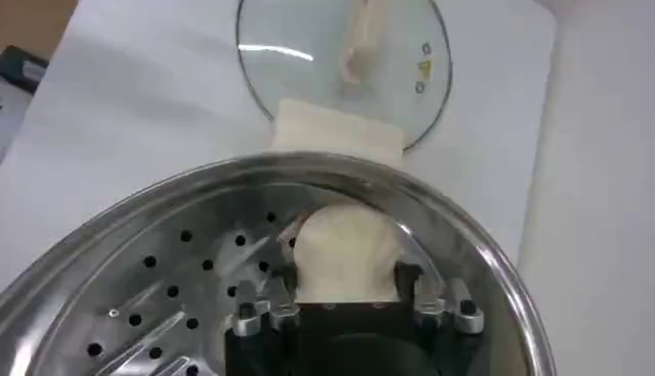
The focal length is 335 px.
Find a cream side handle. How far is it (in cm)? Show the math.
Pixel: (338, 133)
Edge pixels: (275, 124), (403, 140)
Span in the image = √((403 - 275)² + (140 - 124)²) = 129 px
True span ≈ 7.3 cm
Depth = focal length × true span / span in the image = 335 × 7.3 / 129 = 19.0 cm
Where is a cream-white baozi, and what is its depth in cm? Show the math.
Pixel: (343, 246)
Edge pixels: (292, 253), (402, 253)
Span in the image = 402 - 292 = 110 px
True span ≈ 6.5 cm
Depth = focal length × true span / span in the image = 335 × 6.5 / 110 = 19.8 cm
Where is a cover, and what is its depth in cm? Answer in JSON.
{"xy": [343, 51], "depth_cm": 39.0}
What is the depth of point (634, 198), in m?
0.350
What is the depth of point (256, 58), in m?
0.380
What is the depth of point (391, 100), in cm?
41.9
